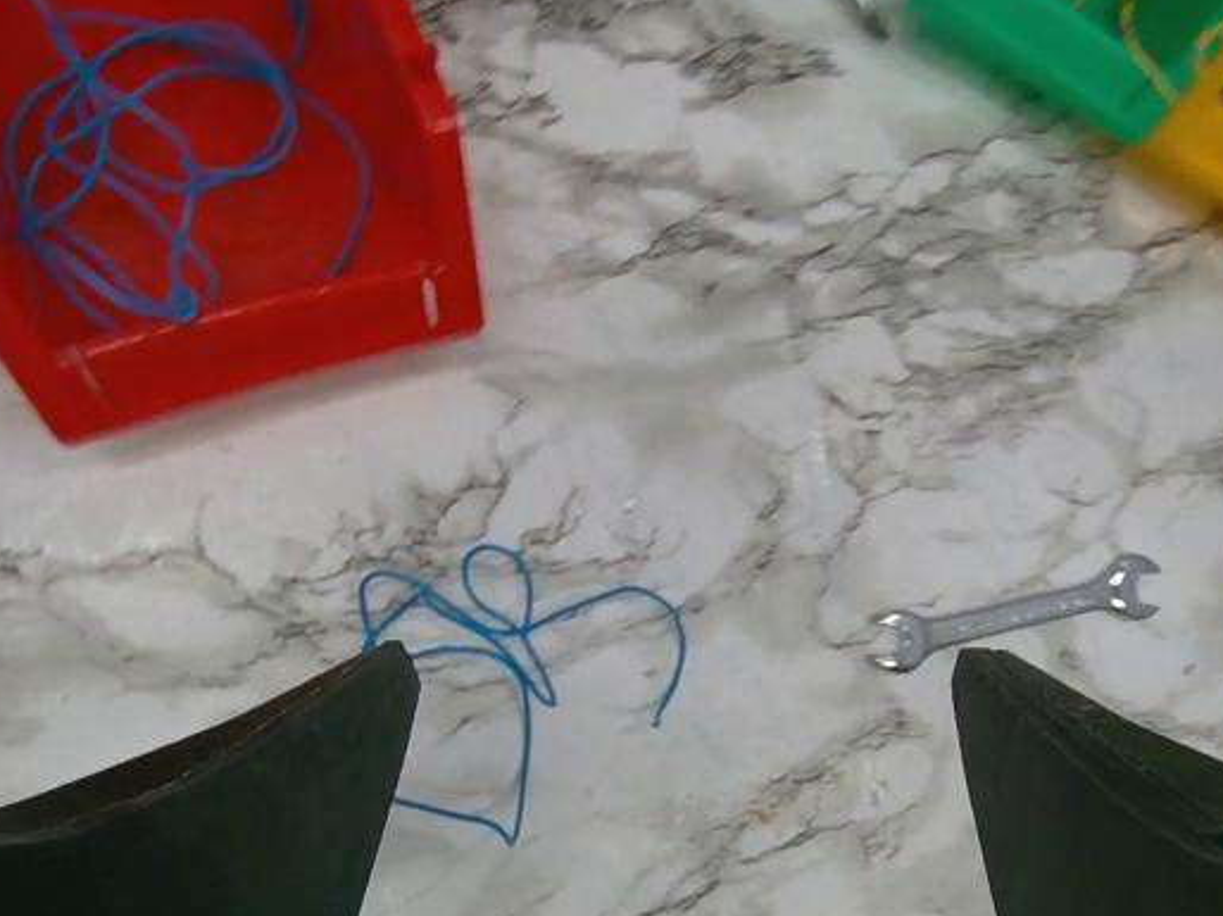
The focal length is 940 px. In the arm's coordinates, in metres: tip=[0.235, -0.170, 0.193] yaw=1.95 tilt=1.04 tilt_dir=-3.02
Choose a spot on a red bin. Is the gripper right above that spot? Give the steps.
Red bin: pixel (251, 358)
Spot straight below the gripper: (506, 667)
Gap right in the image ≈ -0.078 m
Gap up in the image ≈ 0.085 m
Image right, in the arm's axes = (cos(yaw), sin(yaw)) = (cos(1.95), sin(1.95)) = (-0.370, 0.929)
Image up, in the arm's axes = (-sin(yaw), cos(yaw)) = (-0.929, -0.370)
Move = gap right × image right + gap up × image up = -0.078 × (-0.370, 0.929) + 0.085 × (-0.929, -0.370) = (-0.050, -0.104) m
Goal = tip + move = (0.235, -0.170) + (-0.050, -0.104) = (0.185, -0.274) m
Length of the move = √((-0.050)² + (-0.104)²) = 0.115 m
Lined up (within 0.02 m)? 0.115 ≥ 0.02, so no
